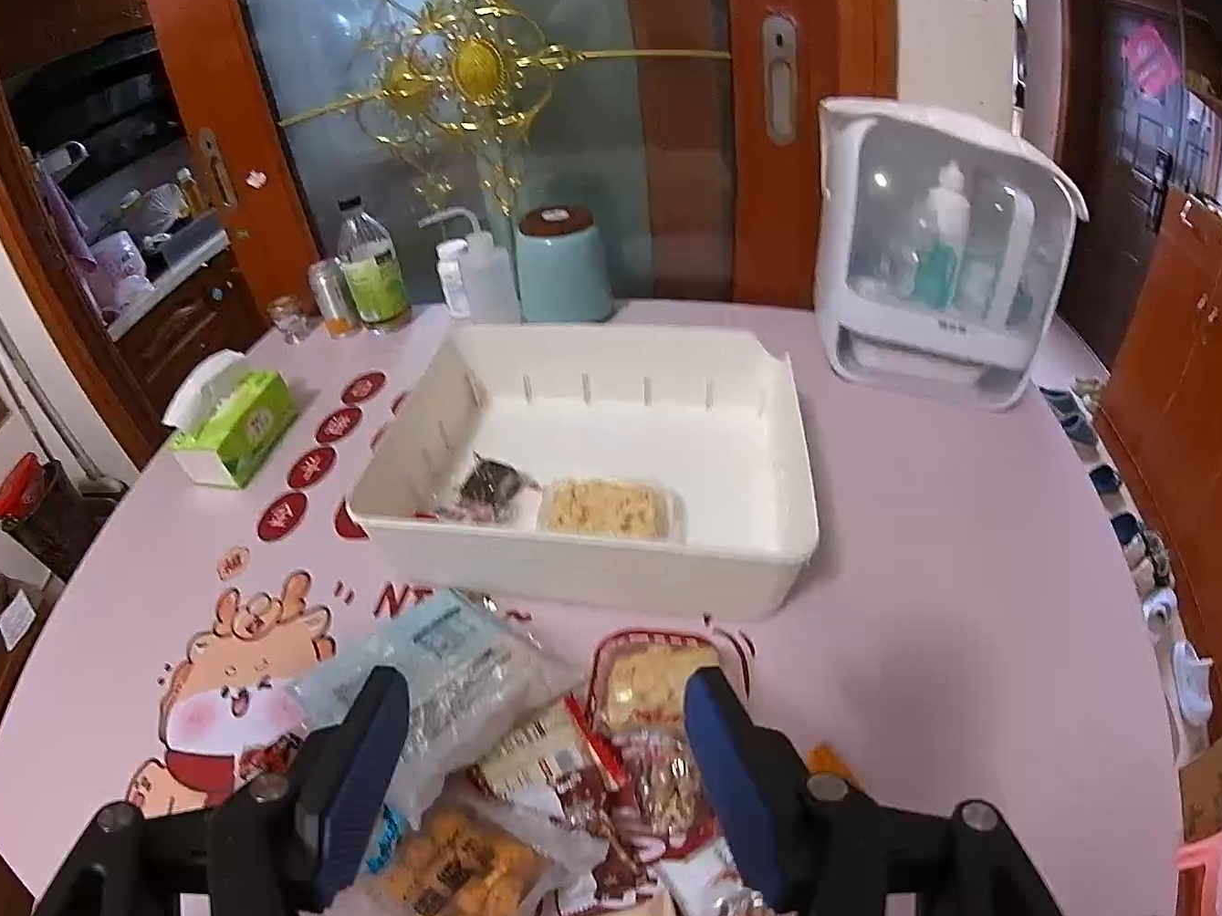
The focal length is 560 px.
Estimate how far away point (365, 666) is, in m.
0.341
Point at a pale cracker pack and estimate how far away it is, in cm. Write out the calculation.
Location: (613, 507)
Opposite edges: (544, 503), (670, 513)
Size in pixels = √((670 − 544)² + (513 − 503)²) = 126 px
Physical size ≈ 9.6 cm
Distance from the camera = focal length × physical size / size in pixels = 560 × 9.6 / 126 = 42.7 cm
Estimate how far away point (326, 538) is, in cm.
47.9
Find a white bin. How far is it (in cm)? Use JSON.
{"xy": [736, 414], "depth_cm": 50.0}
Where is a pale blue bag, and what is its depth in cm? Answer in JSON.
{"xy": [444, 660], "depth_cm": 34.6}
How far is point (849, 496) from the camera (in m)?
0.428
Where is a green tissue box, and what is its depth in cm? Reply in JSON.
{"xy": [235, 428], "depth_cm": 52.1}
